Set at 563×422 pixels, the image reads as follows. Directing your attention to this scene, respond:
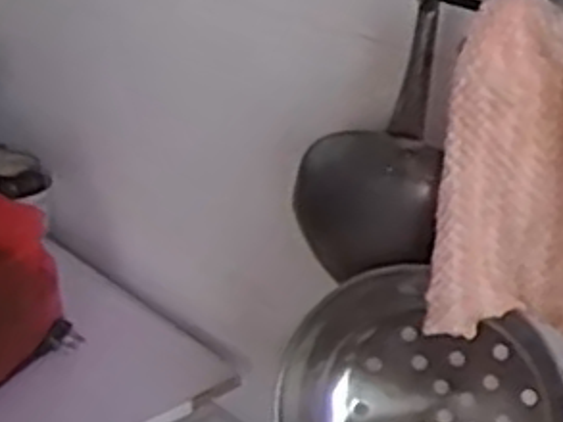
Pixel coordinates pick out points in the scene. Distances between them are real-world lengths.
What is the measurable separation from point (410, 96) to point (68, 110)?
2.210 ft

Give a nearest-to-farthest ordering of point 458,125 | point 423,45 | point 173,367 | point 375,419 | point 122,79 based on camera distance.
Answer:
1. point 458,125
2. point 423,45
3. point 375,419
4. point 173,367
5. point 122,79

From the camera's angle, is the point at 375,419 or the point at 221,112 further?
the point at 221,112

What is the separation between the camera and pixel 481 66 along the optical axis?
671 millimetres

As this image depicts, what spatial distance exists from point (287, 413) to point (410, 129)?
226 mm

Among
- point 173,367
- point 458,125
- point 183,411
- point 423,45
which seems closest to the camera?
point 458,125

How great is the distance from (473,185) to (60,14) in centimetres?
75.9

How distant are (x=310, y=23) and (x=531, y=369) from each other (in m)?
0.58

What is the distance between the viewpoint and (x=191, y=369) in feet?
3.97

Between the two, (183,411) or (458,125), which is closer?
(458,125)

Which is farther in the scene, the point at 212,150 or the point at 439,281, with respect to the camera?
the point at 212,150

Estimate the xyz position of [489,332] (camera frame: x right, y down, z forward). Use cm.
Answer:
(15.2, 9.0, 81.1)

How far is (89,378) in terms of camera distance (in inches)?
46.12

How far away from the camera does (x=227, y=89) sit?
131.7cm

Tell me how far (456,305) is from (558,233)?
0.08 meters

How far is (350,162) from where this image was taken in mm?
804

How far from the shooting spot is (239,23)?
1259mm

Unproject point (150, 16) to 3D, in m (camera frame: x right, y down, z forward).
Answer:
(-0.156, -0.233, 1.281)

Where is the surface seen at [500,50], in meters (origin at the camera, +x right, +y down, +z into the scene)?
(0.133, -0.098, 0.670)

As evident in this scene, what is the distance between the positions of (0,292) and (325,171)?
16.78 inches

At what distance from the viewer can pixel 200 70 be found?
131.2cm

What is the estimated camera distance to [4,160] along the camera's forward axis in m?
1.35

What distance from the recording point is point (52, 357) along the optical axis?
1.15m
